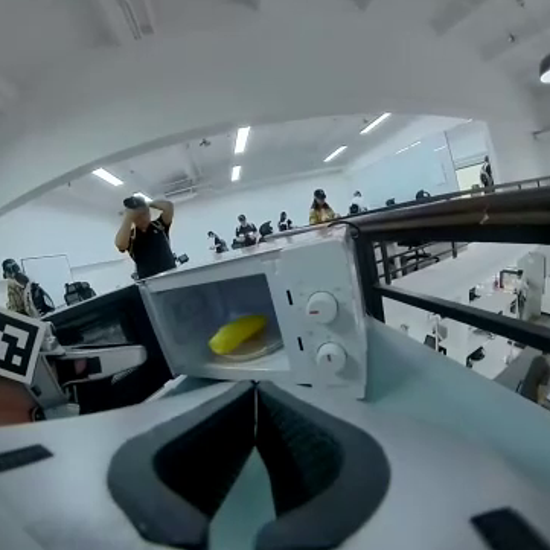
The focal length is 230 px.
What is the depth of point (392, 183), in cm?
495.0
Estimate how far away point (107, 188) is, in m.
4.451
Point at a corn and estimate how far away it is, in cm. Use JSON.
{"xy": [238, 332], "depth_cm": 48.3}
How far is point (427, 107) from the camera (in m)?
2.322
